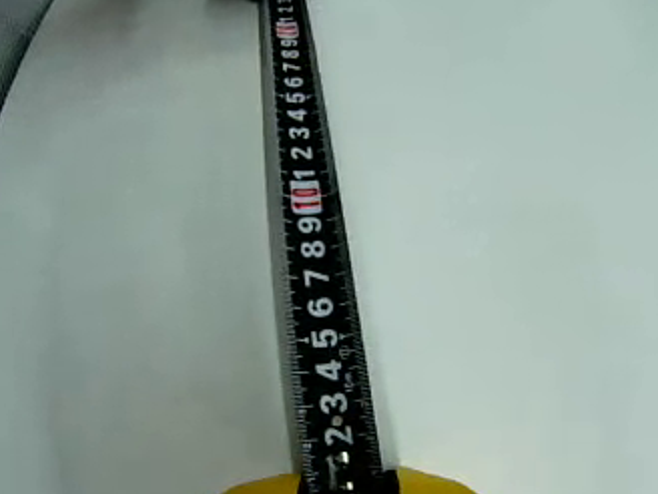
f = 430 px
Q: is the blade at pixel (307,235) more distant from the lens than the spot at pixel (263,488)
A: yes
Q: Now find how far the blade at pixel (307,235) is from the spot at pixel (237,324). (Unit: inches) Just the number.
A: 1.6
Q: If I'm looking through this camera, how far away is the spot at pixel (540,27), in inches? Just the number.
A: 7.7
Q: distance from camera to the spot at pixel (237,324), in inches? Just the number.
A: 5.6
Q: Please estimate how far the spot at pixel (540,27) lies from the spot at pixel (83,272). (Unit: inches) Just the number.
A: 10.2
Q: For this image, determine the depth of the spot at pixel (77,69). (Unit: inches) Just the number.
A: 8.1
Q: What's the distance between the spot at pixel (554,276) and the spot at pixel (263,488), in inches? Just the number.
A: 4.9
